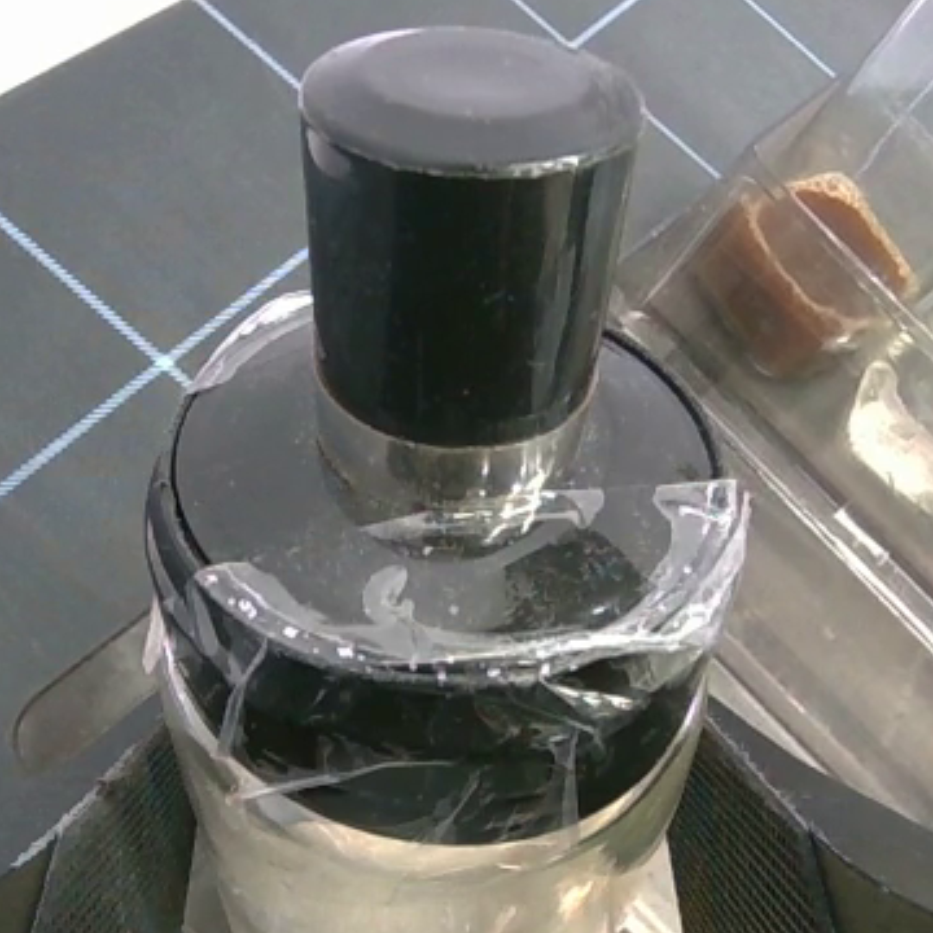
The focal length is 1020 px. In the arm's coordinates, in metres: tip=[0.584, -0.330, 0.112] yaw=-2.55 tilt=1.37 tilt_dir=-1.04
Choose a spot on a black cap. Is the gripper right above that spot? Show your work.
Black cap: pixel (467, 151)
Going straight down, the gripper lands at: (433, 710)
Error right in the image ≈ -0.025 m (measured in the arm's xy plane; from this camera angle, the point appears right of the landing spot)
Error up in the image ≈ 0.009 m
Image right, in the arm's axes = (cos(yaw), sin(yaw)) = (cos(-2.55), sin(-2.55)) = (-0.830, -0.558)
Image up, in the arm's axes = (-sin(yaw), cos(yaw)) = (0.558, -0.830)
Move = error right × image right + error up × image up = -0.025 × (-0.830, -0.558) + 0.009 × (0.558, -0.830) = (0.026, 0.006) m
Goal = tip + move = (0.584, -0.330) + (0.026, 0.006) = (0.610, -0.324) m
Length of the move = √(0.026² + 0.006²) = 0.027 m
Lined up (within 0.02 m)? 0.027 ≥ 0.02, so no
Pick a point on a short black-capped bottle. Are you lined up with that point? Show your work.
Short black-capped bottle: pixel (444, 522)
Going straight down, the gripper lands at: (433, 710)
Error right in the image ≈ -0.017 m
Error up in the image ≈ -0.004 m
Image right, in the arm's axes = (cos(yaw), sin(yaw)) = (cos(-2.55), sin(-2.55)) = (-0.830, -0.558)
Image up, in the arm's axes = (-sin(yaw), cos(yaw)) = (0.558, -0.830)
Move = error right × image right + error up × image up = -0.017 × (-0.830, -0.558) + (-0.004) × (0.558, -0.830) = (0.012, 0.013) m
Goal = tip + move = (0.584, -0.330) + (0.012, 0.013) = (0.596, -0.317) m
Length of the move = √(0.012² + 0.013²) = 0.018 m
Lined up (within 0.02 m)? 0.018 < 0.02, so yes
